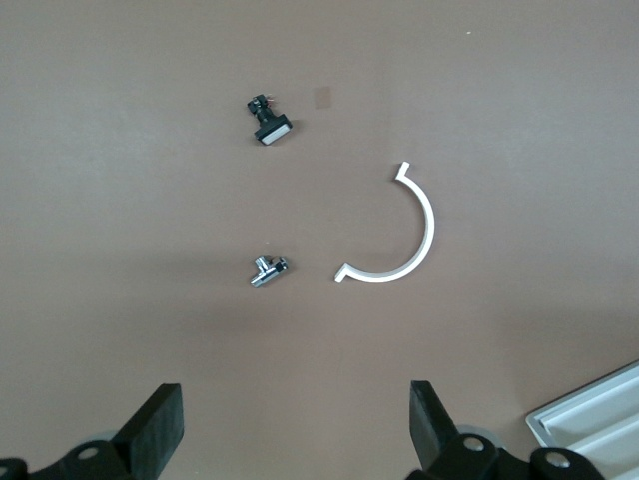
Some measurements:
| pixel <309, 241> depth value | 57 centimetres |
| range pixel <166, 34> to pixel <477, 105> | 45 centimetres |
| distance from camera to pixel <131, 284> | 60 centimetres |
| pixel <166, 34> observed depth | 55 centimetres |
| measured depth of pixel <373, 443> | 61 centimetres |
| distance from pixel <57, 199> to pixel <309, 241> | 39 centimetres |
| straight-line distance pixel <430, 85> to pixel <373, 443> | 54 centimetres |
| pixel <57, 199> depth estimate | 59 centimetres |
